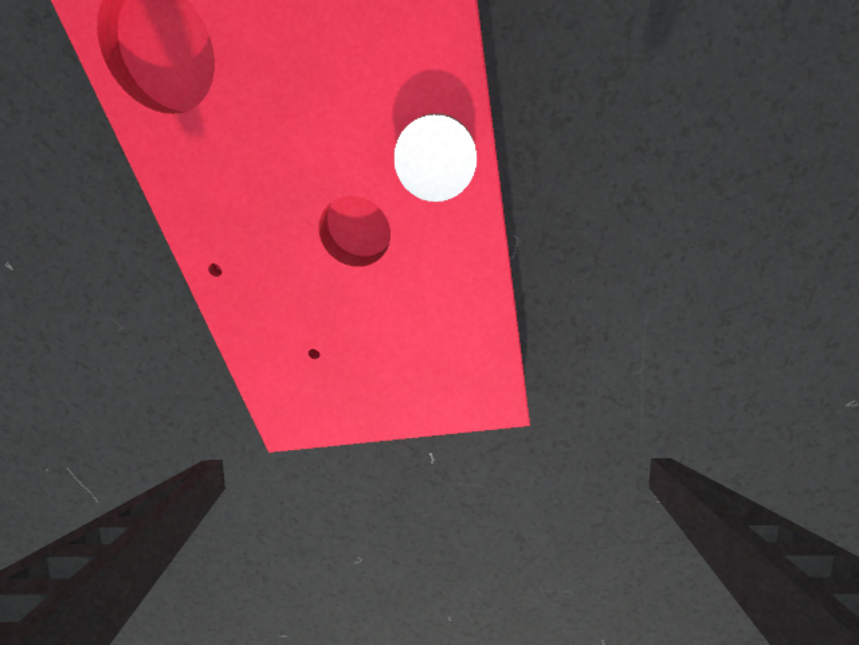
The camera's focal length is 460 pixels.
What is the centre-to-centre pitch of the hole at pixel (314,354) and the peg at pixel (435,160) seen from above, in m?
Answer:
0.079 metres.
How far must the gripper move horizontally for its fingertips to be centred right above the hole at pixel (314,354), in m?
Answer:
0.046 metres.
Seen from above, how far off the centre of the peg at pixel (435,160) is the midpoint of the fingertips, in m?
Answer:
0.068 metres.
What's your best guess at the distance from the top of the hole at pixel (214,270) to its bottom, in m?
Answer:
0.005 metres.
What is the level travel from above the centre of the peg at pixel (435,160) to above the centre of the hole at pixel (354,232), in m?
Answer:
0.033 metres.
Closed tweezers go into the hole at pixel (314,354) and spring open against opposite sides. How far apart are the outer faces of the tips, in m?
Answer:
0.004 metres.
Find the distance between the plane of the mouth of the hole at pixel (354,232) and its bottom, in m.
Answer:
0.010 metres.
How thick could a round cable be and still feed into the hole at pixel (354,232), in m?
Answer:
0.022 metres.
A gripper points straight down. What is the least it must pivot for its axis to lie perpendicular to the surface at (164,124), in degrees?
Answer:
0°.
